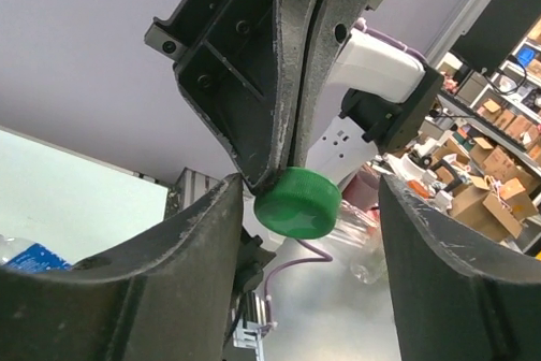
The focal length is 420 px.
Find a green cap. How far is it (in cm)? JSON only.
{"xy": [298, 208], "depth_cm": 13.6}
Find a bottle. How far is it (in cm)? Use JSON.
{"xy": [13, 251], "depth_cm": 45.1}
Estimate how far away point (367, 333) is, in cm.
74.0
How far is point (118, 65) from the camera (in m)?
0.705
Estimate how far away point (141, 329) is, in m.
0.066
